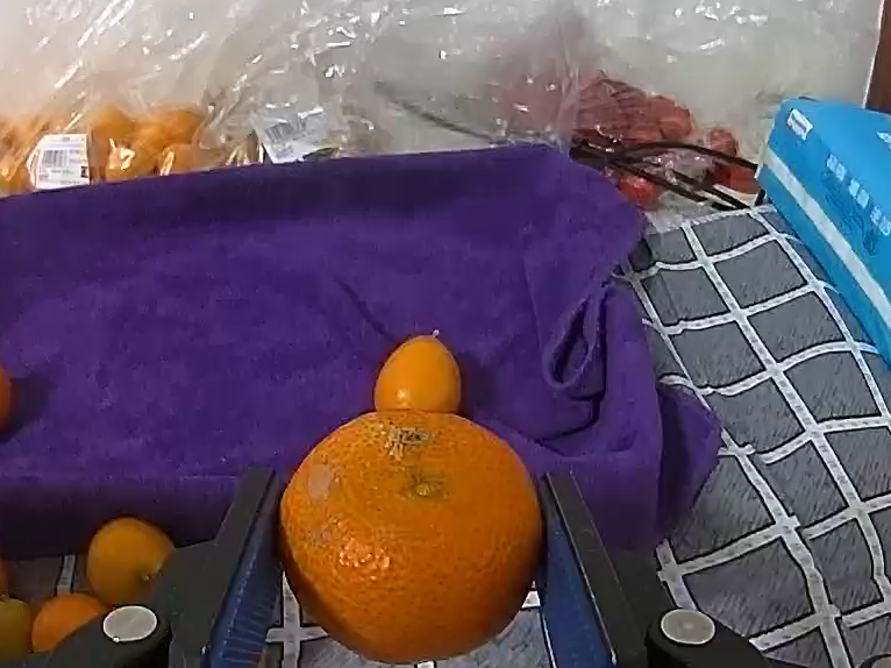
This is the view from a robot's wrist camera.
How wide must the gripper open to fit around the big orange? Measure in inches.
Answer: Just about 1.5 inches.
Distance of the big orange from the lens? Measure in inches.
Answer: I'd estimate 3.7 inches.
